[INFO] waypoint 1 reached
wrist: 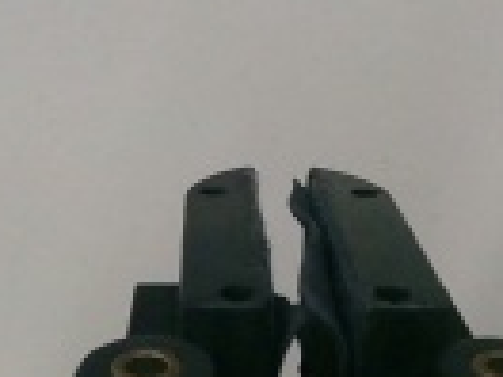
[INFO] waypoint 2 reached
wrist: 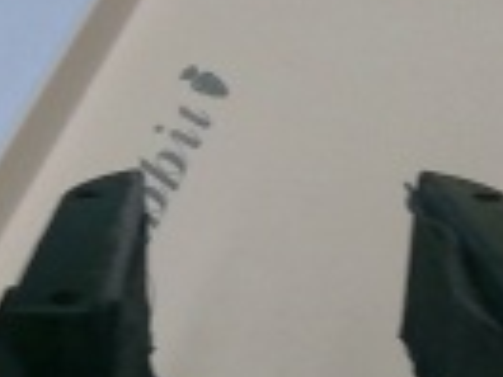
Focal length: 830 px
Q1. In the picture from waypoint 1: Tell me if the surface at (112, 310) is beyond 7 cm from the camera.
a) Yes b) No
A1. a

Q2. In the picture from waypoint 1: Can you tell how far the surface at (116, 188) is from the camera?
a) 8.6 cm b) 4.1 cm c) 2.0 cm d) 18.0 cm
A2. d

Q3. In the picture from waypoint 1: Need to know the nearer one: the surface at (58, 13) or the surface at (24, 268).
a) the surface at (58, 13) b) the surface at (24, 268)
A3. b

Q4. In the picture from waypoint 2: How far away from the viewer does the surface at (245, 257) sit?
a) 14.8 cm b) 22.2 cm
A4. b

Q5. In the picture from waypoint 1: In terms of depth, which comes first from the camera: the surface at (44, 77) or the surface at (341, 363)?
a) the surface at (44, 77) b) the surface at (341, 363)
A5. b

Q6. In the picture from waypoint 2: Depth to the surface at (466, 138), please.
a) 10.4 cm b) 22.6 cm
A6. b

